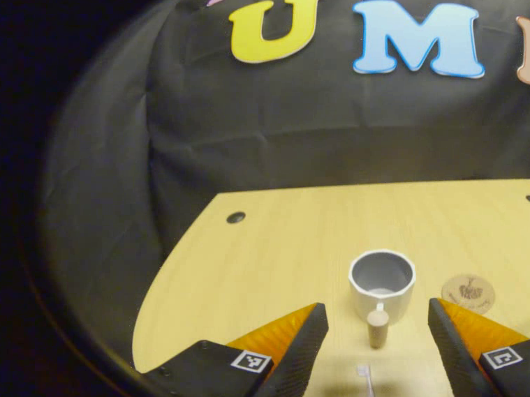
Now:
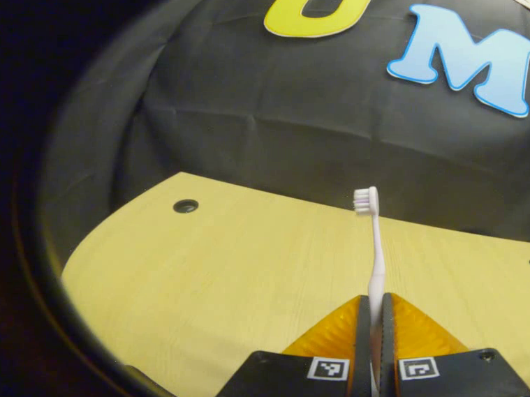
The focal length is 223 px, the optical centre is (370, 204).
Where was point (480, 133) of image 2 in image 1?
[449, 98]
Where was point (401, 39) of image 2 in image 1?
[356, 38]
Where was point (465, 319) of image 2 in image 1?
[462, 250]
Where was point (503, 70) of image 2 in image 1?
[451, 41]
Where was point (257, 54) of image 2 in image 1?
[241, 82]
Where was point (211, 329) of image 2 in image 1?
[285, 287]
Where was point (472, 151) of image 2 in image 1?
[446, 115]
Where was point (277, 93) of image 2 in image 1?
[273, 111]
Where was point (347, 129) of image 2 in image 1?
[339, 124]
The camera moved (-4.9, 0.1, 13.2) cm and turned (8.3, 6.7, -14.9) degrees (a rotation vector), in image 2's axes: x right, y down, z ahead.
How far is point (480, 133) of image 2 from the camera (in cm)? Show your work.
Same point in image 1: (449, 98)
Lens distortion: too large to triangulate
Depth ≈ 49.5 cm
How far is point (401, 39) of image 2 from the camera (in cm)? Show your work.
Same point in image 1: (356, 38)
Lens distortion: too large to triangulate
Depth ≈ 39.6 cm
